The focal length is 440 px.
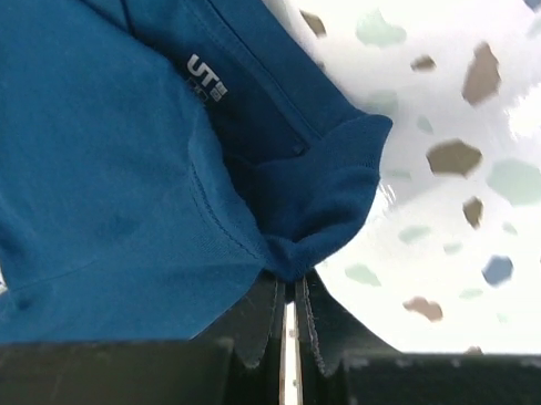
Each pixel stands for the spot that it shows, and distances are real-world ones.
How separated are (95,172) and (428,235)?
178mm

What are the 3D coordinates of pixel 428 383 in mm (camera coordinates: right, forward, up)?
(11, 30, -13)

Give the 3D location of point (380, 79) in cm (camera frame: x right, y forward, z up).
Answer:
(4.5, 17.7, 5.0)

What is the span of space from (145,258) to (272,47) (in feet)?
0.45

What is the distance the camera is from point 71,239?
270 millimetres

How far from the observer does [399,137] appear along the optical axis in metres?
0.18

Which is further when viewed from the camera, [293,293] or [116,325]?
[116,325]

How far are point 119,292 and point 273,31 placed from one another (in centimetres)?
18.2

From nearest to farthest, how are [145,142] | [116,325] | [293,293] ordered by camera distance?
[293,293], [145,142], [116,325]

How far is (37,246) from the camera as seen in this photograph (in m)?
0.28

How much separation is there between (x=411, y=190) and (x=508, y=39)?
0.07 meters

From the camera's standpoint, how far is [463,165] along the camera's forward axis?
0.18 meters

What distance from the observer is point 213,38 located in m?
0.19

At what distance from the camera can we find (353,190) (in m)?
0.17

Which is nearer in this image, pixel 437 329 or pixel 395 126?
pixel 395 126

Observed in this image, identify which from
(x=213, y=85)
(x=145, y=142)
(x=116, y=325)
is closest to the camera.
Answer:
(x=213, y=85)

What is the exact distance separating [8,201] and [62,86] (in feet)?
0.31

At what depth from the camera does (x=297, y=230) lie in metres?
0.18

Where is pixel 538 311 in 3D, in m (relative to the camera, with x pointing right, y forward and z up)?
(0.124, 0.192, -0.050)

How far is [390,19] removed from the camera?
166 millimetres

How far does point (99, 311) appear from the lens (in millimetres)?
284

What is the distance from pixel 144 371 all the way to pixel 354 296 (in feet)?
0.67

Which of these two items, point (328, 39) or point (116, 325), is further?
point (116, 325)
